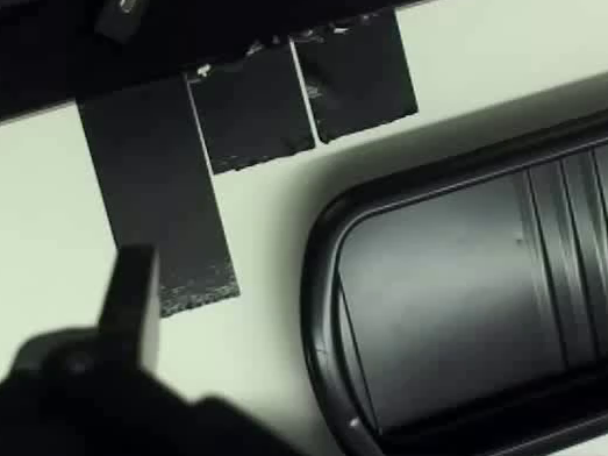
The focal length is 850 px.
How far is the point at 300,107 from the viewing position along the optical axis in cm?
39.8

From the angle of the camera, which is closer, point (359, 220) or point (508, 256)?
point (359, 220)

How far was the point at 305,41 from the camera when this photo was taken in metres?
0.394

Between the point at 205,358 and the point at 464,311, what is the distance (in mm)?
131

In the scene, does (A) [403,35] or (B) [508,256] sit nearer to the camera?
(A) [403,35]

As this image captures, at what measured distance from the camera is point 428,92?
16.21 inches

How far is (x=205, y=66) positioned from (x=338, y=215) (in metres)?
0.091

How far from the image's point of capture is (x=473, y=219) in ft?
1.399

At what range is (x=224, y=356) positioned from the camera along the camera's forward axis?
41.2 cm

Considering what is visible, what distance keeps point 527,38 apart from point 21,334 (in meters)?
0.277

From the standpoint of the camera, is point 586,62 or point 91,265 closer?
point 91,265

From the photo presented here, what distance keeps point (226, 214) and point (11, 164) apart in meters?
0.101

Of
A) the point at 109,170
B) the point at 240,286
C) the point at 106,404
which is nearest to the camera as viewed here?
the point at 106,404

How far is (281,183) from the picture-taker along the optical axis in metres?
0.402

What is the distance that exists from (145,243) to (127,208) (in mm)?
19

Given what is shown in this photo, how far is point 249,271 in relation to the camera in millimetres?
407

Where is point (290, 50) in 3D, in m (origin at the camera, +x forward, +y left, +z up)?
(0.392, 0.007, 0.082)

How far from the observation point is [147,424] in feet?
0.314

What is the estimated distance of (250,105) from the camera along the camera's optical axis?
1.284 feet

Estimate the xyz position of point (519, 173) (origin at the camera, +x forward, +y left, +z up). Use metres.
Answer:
(0.427, -0.104, 0.027)

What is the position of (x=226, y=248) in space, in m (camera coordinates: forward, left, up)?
(0.402, 0.037, -0.009)

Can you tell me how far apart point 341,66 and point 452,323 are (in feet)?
0.458

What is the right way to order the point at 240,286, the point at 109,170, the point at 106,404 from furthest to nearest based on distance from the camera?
the point at 240,286
the point at 109,170
the point at 106,404
